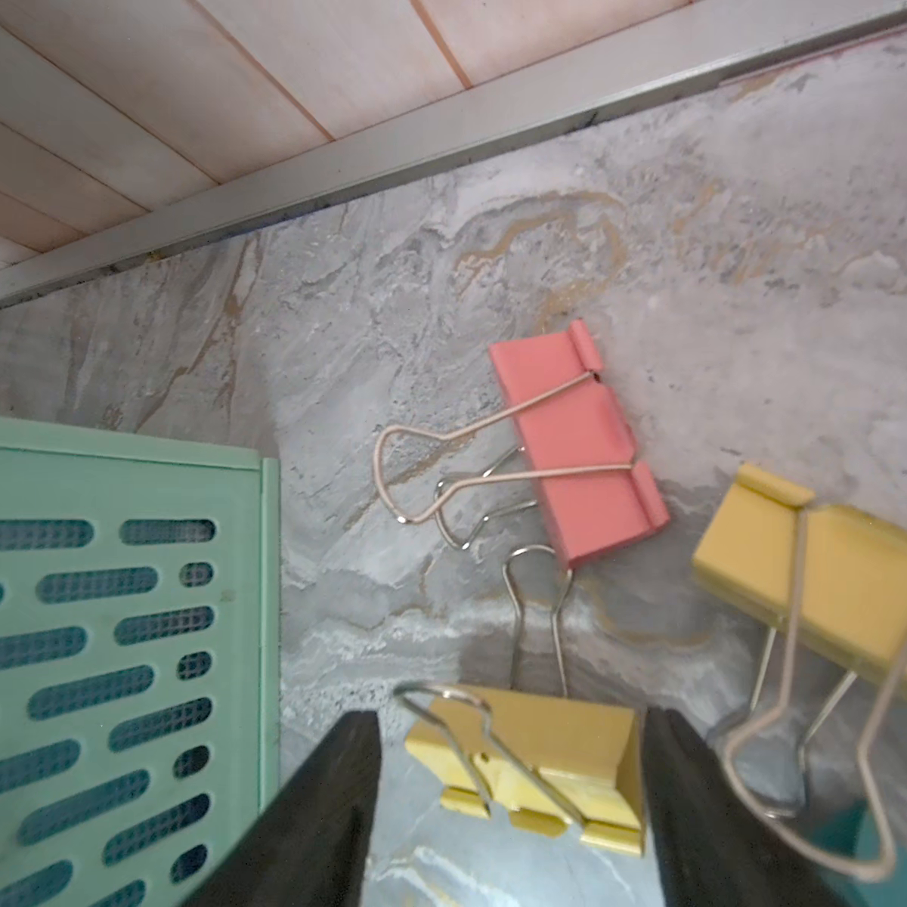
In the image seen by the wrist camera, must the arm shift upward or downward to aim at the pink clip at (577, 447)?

Up.

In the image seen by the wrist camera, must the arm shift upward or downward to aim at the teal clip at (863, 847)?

Down.

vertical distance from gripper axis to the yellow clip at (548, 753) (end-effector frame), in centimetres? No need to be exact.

1 cm down.

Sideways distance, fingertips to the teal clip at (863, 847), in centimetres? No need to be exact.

6 cm to the right.

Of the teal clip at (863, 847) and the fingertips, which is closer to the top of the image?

The fingertips.

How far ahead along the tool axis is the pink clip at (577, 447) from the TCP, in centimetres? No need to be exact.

4 cm.

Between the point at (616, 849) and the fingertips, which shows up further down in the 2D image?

The point at (616, 849).

